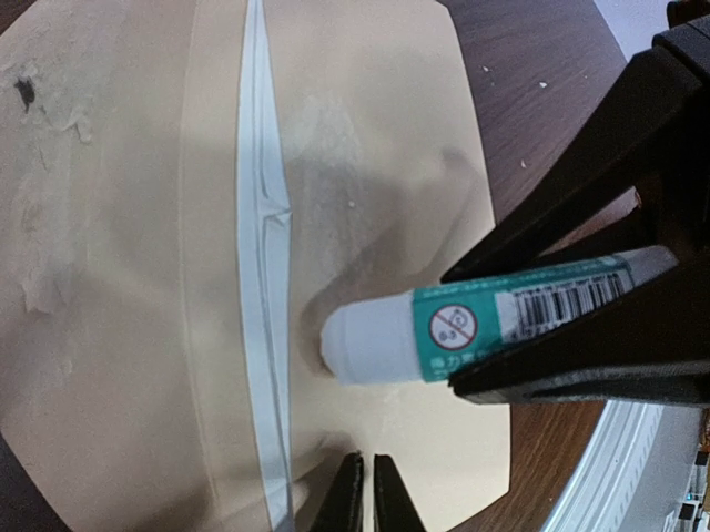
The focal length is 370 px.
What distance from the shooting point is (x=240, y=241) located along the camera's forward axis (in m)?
0.086

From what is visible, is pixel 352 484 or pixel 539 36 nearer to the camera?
pixel 352 484

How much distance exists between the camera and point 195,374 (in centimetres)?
7.7

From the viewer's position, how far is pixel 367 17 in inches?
4.63

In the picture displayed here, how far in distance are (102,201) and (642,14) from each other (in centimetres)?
64.4

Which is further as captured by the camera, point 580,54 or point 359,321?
point 580,54

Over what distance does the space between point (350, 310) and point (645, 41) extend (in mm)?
611

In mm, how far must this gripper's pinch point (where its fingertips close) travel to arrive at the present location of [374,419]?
15

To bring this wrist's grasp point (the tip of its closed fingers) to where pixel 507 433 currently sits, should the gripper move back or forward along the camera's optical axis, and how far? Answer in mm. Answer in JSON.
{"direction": "forward", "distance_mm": 40}

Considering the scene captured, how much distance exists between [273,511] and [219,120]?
10.2cm

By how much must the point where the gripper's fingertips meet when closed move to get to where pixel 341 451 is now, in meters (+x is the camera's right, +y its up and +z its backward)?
(-0.007, 0.006, -0.001)

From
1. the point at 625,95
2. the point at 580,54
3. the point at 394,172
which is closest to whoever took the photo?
the point at 625,95

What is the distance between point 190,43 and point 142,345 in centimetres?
8.0

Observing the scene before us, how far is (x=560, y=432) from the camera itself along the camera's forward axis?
158mm

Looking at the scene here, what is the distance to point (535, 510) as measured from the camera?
144 millimetres

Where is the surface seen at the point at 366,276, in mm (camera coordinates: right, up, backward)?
(1, 0, -104)

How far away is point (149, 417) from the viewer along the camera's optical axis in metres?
0.067

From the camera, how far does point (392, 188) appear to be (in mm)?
113

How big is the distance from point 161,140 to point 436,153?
9.0 centimetres

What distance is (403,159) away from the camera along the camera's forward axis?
117 mm

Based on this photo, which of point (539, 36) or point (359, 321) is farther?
point (539, 36)

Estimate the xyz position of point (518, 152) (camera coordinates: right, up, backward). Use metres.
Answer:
(0.072, 0.058, -0.158)

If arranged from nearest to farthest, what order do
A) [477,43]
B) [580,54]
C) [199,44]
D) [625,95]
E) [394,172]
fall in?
[625,95] < [199,44] < [394,172] < [477,43] < [580,54]

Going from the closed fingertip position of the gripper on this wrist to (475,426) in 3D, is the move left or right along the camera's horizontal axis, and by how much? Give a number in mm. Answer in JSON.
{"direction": "right", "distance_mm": 39}

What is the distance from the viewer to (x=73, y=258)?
0.202 ft

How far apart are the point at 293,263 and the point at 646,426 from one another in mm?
319

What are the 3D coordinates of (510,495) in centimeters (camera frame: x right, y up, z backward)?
(6.3, -9.4, -13.4)
